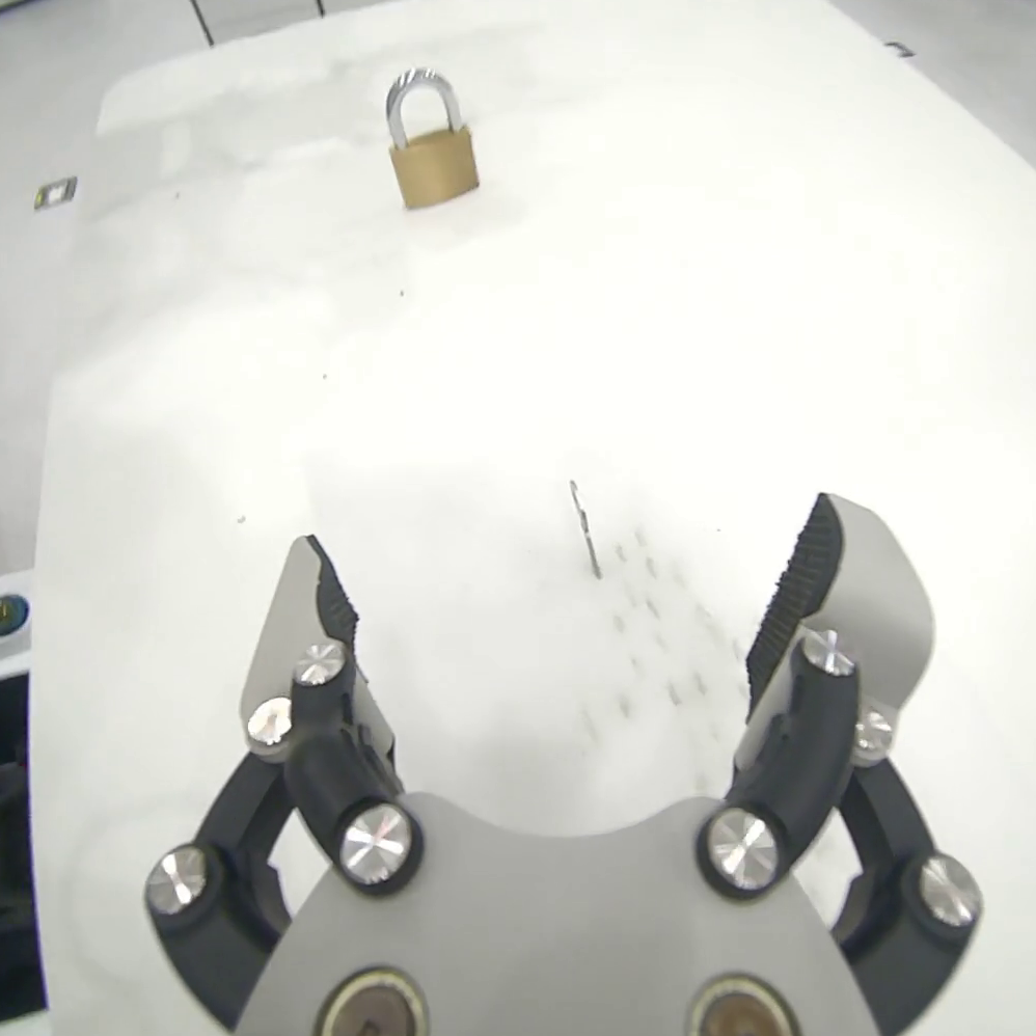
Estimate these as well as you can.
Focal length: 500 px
Q: What depth would a depth sensor at the camera report for the thin key?
A: 194 mm.
Q: Would the padlock go between two walls 20 mm apart? Yes or no?
A: No.
